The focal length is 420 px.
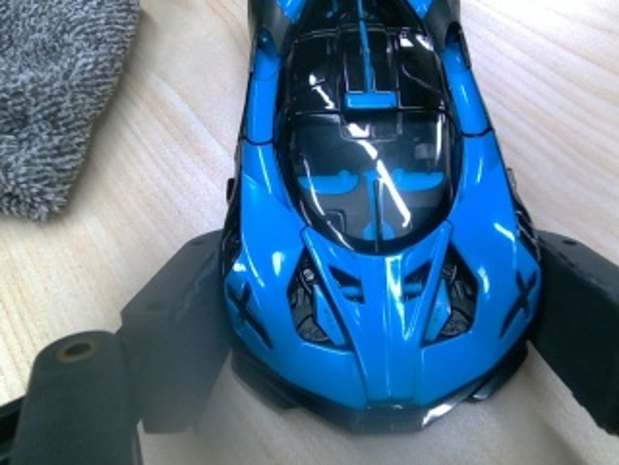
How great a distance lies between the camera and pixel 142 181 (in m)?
0.13

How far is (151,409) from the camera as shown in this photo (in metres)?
0.07

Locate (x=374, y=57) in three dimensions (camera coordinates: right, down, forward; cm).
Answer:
(1.4, -3.7, 8.9)

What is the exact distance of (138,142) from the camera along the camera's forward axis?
139 millimetres

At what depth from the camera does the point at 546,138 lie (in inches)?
5.07

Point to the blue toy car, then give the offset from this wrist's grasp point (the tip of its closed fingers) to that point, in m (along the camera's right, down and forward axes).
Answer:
[376, 241], offset (-0.005, -0.005, -0.034)

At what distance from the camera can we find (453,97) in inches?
3.66

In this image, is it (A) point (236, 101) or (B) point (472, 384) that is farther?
(A) point (236, 101)

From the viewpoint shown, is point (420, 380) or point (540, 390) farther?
point (540, 390)

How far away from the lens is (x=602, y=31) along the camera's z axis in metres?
0.15

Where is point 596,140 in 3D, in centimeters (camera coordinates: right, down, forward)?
(9.2, -2.9, 12.7)

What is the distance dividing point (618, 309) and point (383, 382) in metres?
0.04

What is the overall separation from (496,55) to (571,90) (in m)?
0.03

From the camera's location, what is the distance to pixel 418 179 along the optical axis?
8.1 cm

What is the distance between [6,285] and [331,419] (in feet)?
0.32

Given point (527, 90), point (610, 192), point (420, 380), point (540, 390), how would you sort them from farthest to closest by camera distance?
1. point (527, 90)
2. point (610, 192)
3. point (540, 390)
4. point (420, 380)

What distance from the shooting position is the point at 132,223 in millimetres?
124

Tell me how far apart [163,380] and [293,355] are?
2.1 centimetres
